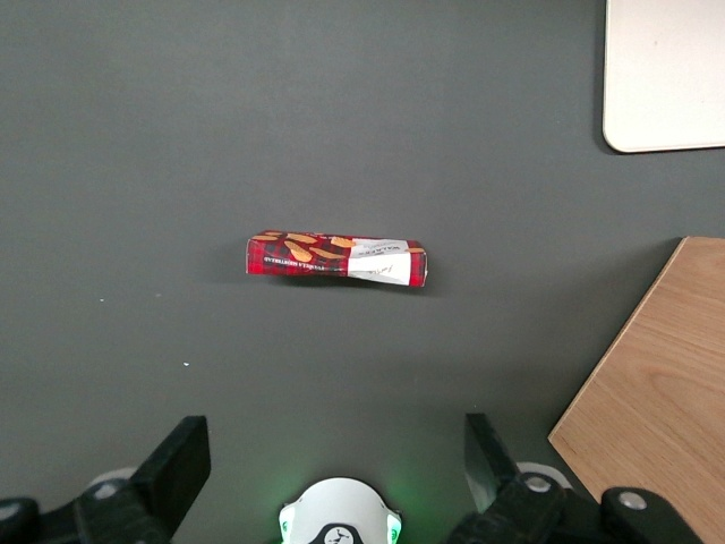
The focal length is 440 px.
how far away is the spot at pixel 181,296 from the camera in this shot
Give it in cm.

63.0 cm

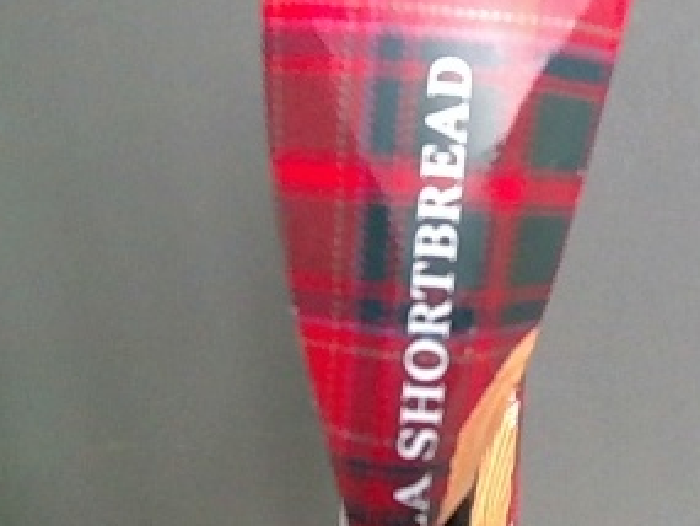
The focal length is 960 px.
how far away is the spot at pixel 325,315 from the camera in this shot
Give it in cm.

11.1 cm

